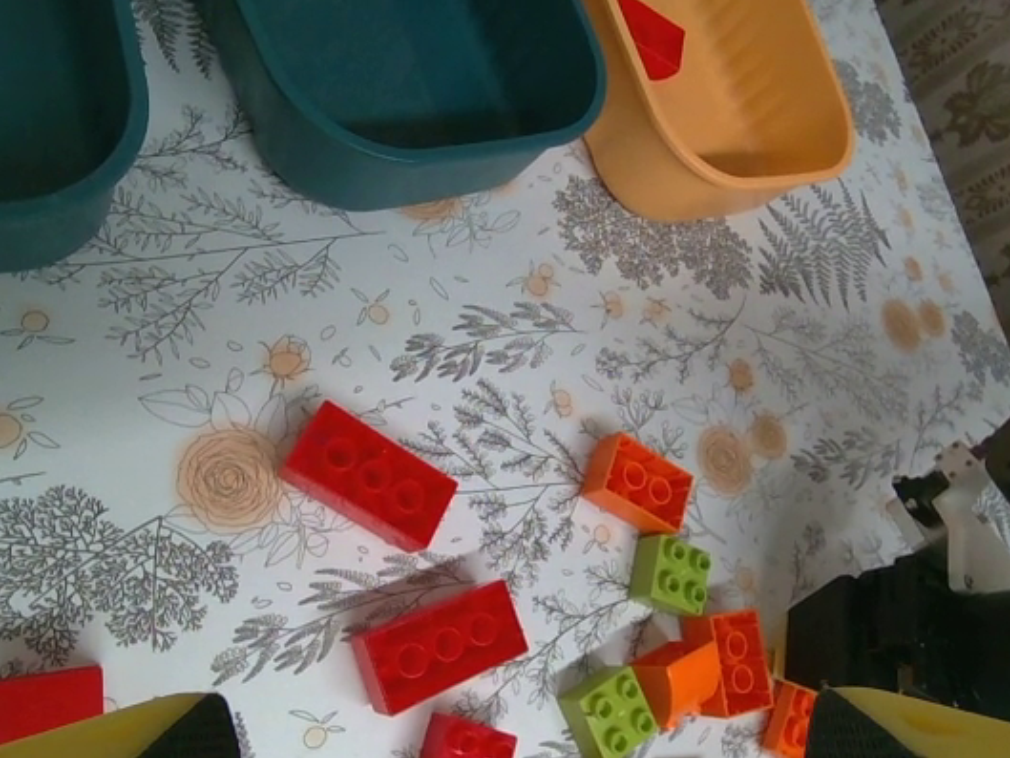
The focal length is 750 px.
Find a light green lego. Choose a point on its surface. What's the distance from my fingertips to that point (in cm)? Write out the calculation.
Where the fingertips would meet: at (521, 725), depth ≈ 9.4 cm
Light green lego: at (608, 715), depth ≈ 31.7 cm
Forward = object depth - fingertip depth = 31.7 - 9.4 = 22.3 cm
Right of the fingertips ≈ 4.2 cm
Down from the fingertips ≈ 7.7 cm
Distance = sqrt(forward^2 + right^2 + down^2) = sqrt(22.3^2 + 4.2^2 + 7.7^2) = 24.0 cm
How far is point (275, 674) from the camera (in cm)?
27.8
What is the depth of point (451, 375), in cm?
34.4
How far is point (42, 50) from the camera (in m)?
0.29
